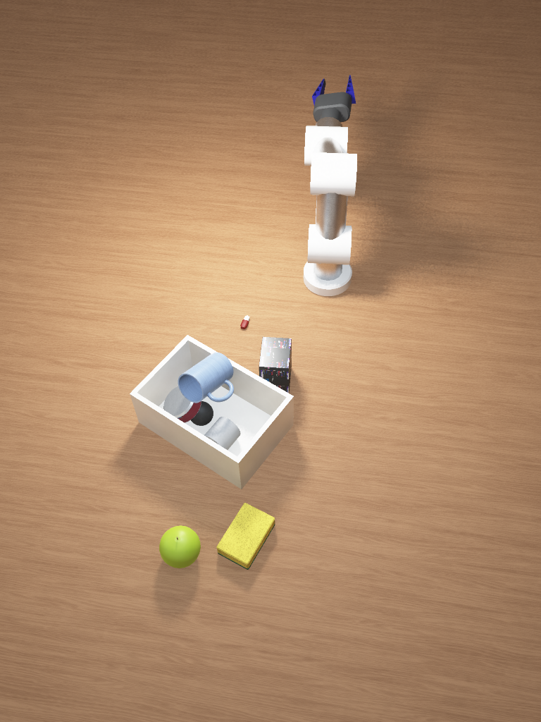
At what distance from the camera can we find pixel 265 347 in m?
1.669

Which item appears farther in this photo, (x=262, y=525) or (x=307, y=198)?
(x=307, y=198)

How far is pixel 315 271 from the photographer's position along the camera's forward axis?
74.77 inches

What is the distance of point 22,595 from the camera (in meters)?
1.459

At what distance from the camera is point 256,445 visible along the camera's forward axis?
1.532m

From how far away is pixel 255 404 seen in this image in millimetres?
1702

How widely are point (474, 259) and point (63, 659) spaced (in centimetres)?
140.4

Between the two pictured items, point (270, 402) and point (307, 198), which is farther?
point (307, 198)

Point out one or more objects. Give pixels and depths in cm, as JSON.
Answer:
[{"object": "mug", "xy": [207, 378], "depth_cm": 157.6}, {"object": "ball", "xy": [203, 414], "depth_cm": 164.1}]

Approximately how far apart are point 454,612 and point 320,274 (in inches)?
34.91

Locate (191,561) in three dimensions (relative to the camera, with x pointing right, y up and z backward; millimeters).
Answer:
(-158, -400, -1449)

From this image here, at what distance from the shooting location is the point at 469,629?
140.1cm

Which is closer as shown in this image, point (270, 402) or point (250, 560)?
point (250, 560)

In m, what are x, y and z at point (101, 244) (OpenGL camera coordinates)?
(-0.477, 0.328, -2.045)

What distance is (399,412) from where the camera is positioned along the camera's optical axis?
169.5 cm

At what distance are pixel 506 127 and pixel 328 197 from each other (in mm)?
915

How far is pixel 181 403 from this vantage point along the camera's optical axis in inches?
63.94

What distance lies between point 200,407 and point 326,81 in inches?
55.22
